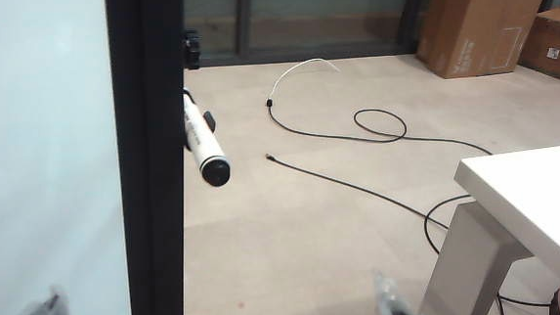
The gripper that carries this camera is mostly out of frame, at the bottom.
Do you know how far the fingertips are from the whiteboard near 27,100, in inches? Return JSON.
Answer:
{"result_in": 7.2}
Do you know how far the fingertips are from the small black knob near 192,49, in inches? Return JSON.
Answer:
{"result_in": 6.7}
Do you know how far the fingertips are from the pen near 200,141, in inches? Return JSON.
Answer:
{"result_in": 6.1}
